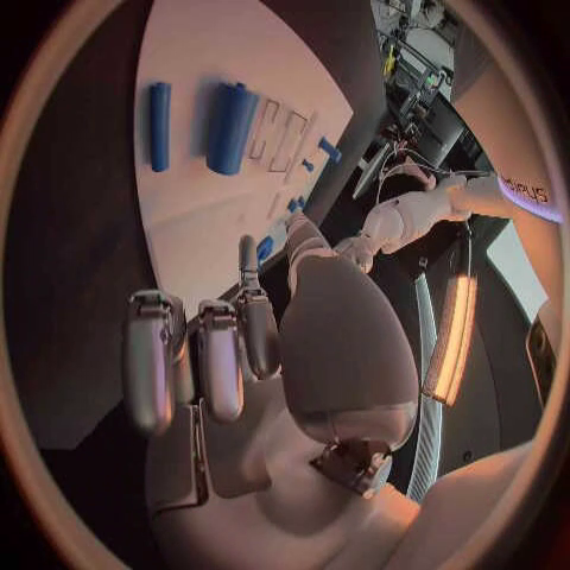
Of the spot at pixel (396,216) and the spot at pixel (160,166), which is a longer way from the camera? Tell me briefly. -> The spot at pixel (396,216) is further.
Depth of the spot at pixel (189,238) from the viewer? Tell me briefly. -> 17.5 cm from the camera.
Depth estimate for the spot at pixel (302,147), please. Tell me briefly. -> Around 22.5 cm.
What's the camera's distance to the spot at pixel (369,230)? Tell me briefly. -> Close to 35.6 cm.
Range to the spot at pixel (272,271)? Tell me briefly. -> The camera is 62.8 cm from the spot at pixel (272,271).
